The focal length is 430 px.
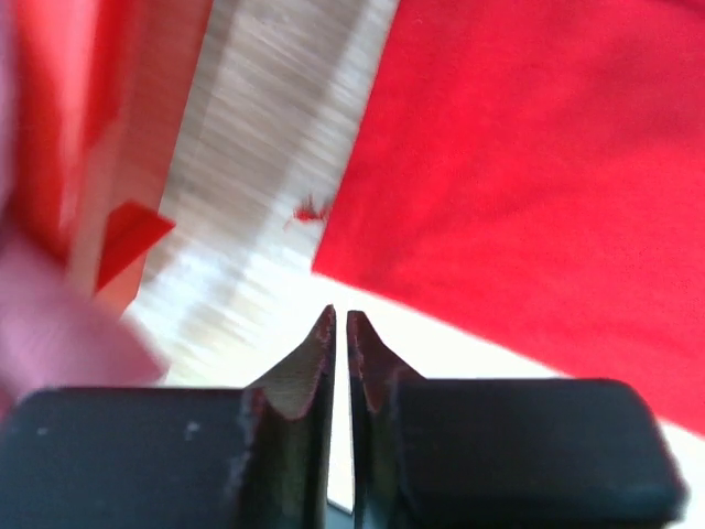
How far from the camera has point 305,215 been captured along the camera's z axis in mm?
160

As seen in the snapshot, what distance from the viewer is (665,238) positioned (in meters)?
0.134

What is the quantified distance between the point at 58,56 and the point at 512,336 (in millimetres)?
159

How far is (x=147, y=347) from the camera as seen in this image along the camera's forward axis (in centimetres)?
9.8

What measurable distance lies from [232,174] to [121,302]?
0.235 ft

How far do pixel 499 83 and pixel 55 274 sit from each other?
0.394ft

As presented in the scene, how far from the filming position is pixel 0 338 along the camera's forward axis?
77mm

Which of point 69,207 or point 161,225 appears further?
point 161,225

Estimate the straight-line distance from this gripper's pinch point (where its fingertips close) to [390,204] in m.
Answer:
0.043

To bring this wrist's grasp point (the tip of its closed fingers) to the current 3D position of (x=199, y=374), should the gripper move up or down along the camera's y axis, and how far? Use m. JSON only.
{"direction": "down", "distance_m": 0.037}

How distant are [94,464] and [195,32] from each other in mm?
130

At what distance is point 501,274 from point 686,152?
0.063 metres

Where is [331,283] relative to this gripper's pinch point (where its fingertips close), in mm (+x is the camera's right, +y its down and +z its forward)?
(-6, -11, 25)

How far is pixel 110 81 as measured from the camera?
0.074 m

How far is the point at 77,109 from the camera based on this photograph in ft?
0.234

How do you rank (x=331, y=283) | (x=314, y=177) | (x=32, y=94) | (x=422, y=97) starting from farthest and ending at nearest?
(x=331, y=283)
(x=314, y=177)
(x=422, y=97)
(x=32, y=94)

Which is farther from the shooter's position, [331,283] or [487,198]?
[331,283]

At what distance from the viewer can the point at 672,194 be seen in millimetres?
126

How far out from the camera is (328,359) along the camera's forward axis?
0.110 m

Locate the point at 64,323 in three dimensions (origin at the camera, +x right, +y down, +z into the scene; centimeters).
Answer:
(-5.7, 1.1, 8.4)

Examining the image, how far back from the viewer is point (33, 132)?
72 mm

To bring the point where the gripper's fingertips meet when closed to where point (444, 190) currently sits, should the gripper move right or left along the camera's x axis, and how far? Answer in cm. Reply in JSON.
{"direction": "right", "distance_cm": 3.3}

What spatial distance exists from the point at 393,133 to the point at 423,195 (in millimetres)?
23

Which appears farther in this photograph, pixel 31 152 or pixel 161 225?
pixel 161 225

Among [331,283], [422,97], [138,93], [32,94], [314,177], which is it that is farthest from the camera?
[331,283]

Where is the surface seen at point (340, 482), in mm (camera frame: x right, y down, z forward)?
(-7, 124, 249)

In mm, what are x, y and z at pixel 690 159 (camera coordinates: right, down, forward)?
(94, -30, 120)
